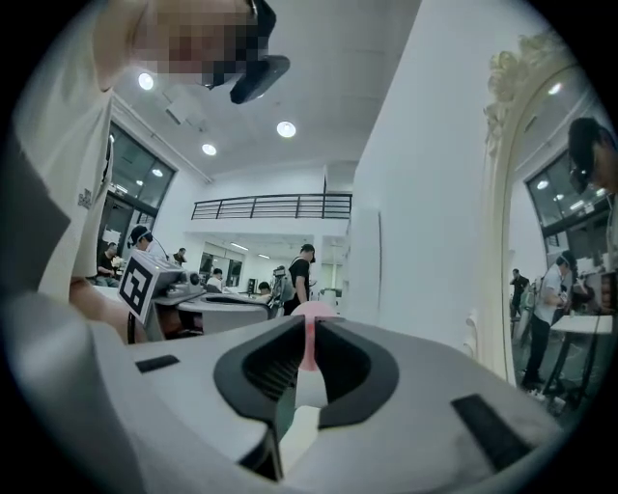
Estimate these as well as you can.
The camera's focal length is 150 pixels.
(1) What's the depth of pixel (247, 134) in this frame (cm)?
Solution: 363 cm.
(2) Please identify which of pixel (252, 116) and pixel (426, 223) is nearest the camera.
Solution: Pixel (426, 223).
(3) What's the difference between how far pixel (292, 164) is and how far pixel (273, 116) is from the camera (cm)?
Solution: 145 cm.
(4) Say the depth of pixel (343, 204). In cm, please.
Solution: 395 cm.
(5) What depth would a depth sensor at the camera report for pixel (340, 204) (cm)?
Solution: 395 cm.
